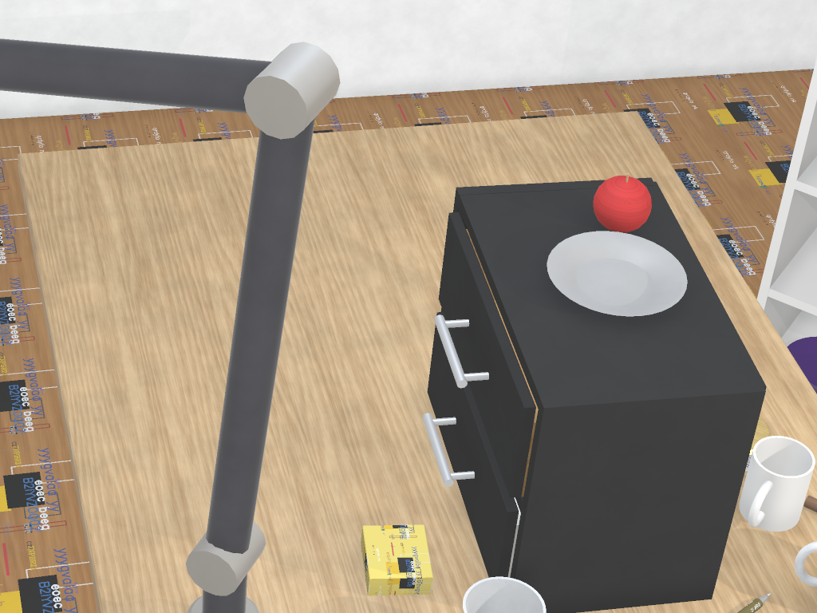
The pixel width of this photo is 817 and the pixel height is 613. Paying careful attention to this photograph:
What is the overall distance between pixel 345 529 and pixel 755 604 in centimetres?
44.8

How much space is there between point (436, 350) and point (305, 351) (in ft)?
0.665

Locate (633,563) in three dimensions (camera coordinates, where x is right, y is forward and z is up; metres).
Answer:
(0.234, 2.029, -0.269)

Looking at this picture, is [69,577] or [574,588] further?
[69,577]

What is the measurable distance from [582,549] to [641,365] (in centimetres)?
21.1

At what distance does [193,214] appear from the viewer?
8.423 ft

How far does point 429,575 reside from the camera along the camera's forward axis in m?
2.046

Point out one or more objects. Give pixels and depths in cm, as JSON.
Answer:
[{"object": "mug", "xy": [776, 484], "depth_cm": 214.1}, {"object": "plate", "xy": [617, 273], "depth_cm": 203.9}]

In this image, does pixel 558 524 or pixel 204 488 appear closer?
pixel 558 524

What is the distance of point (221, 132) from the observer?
14.033 feet

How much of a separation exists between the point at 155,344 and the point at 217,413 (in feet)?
0.478

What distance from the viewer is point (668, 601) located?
6.818ft

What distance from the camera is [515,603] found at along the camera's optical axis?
1989 millimetres

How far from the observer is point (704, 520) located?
2010 millimetres

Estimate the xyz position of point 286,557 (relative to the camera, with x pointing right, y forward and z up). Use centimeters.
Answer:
(-13.1, 208.6, -26.9)

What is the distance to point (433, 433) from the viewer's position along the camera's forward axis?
2.139m

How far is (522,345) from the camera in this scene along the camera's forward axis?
193.6 centimetres

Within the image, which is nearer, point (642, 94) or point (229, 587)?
point (229, 587)
